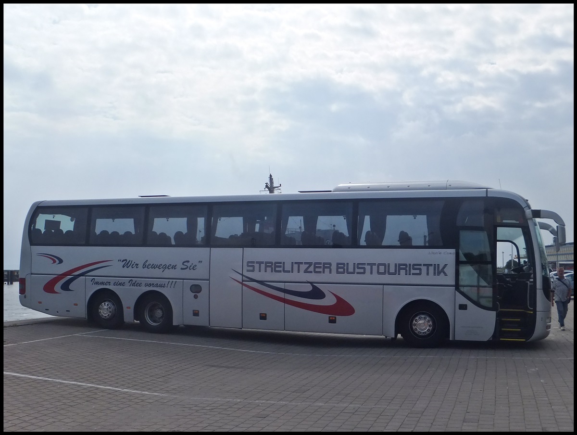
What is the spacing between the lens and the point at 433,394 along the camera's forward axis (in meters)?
8.31

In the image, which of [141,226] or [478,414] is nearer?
[478,414]

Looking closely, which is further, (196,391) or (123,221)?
(123,221)

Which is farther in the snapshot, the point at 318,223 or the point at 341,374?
the point at 318,223

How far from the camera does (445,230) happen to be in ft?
43.1

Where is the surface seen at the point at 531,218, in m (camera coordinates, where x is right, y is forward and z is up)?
(5.03, 13.05, -0.02)

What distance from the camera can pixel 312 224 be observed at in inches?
558

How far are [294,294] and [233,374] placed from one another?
4065 mm

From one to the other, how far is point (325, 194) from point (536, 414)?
26.2 feet

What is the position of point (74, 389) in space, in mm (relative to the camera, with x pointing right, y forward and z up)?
(-3019, 8875, -2416)

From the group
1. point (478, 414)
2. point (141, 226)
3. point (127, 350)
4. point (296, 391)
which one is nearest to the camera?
point (478, 414)

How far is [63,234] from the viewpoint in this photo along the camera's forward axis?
55.6ft

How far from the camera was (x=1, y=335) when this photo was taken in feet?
30.9

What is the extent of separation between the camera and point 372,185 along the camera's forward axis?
14273 mm

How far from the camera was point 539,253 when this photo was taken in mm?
12977

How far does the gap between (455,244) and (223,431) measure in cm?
788

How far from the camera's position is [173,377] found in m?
9.98

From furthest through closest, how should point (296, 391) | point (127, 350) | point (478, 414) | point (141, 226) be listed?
point (141, 226) > point (127, 350) > point (296, 391) > point (478, 414)

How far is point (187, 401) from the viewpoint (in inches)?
323

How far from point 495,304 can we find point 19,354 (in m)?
9.38

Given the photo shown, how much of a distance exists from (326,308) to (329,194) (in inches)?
100

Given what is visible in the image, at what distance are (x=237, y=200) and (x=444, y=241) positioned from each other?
4892 mm

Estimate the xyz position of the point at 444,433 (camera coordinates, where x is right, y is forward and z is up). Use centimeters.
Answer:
(154, 623, -213)
